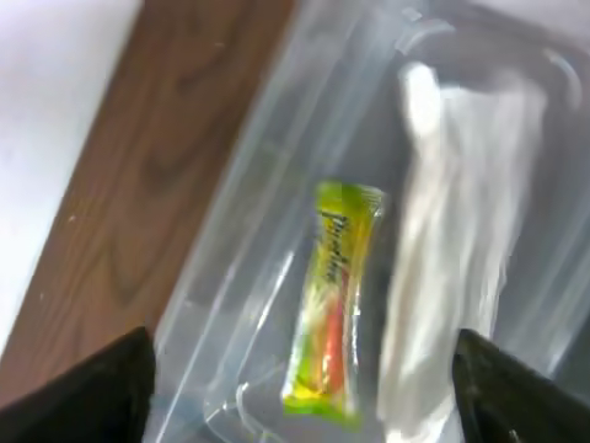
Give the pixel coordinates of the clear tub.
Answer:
[241, 211]

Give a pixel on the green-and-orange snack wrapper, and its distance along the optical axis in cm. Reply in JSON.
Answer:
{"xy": [332, 302], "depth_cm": 22.8}

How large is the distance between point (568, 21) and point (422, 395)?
0.695 ft

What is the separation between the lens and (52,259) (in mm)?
341

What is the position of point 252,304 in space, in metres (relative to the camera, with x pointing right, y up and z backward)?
(-0.028, -0.054, -0.262)

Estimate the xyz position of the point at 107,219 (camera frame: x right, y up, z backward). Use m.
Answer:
(-0.151, 0.001, -0.322)

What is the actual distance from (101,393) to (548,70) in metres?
0.245

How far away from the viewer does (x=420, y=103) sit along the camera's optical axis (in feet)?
0.710

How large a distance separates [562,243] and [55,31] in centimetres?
34.5

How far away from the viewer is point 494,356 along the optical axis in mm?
78

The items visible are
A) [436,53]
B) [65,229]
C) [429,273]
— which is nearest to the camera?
[429,273]

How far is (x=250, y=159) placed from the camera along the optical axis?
0.909 ft

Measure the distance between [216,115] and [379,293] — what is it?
16.9cm

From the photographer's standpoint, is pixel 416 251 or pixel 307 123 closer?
pixel 416 251

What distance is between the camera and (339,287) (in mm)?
228

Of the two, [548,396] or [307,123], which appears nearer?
[548,396]

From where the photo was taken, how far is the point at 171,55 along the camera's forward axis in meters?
0.305

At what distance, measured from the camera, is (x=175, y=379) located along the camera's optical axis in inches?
11.16

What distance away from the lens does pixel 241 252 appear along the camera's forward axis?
0.276 meters
